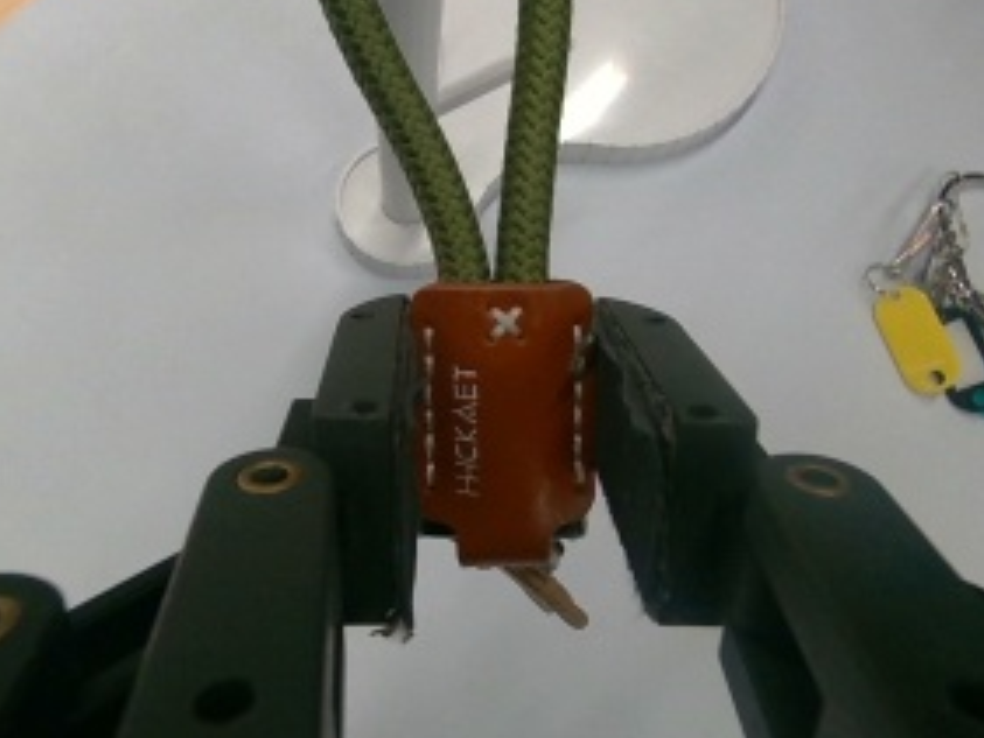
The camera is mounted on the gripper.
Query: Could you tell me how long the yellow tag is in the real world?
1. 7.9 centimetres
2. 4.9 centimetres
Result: 2
